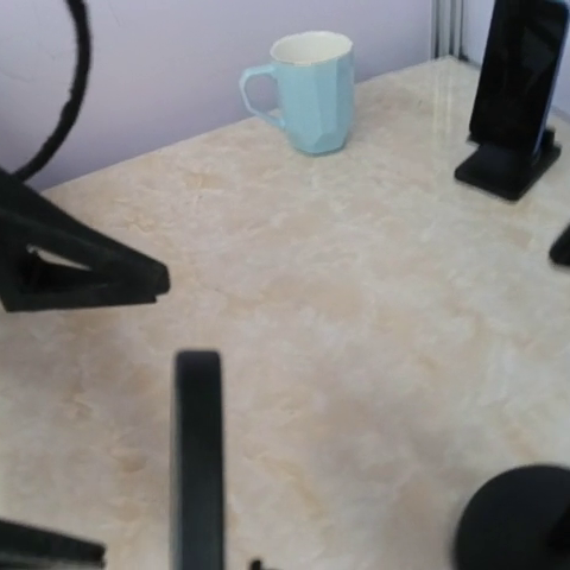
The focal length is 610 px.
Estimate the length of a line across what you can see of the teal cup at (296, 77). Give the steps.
True size ≈ 11.9 cm
Opposite edges: (296, 35), (296, 147)
Apparent size = 147 - 35 = 112 px
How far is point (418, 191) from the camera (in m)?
0.557
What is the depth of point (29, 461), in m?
0.414
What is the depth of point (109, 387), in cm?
45.2
